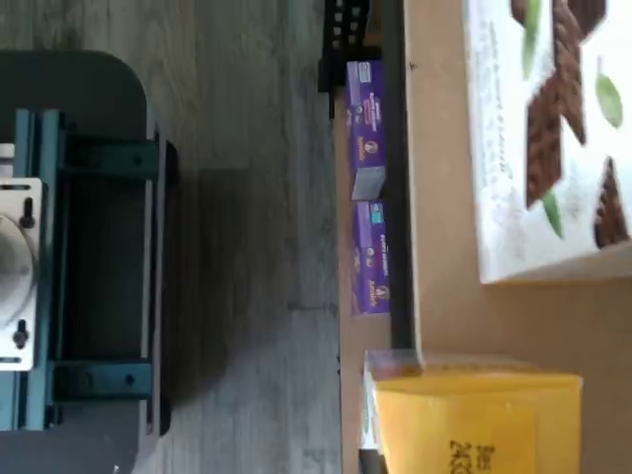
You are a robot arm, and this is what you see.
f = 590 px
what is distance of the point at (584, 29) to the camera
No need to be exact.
16 cm.
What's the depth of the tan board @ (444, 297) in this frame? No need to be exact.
28 cm.
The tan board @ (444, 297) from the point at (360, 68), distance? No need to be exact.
57 cm.
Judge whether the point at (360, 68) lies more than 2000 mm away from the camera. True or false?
False.
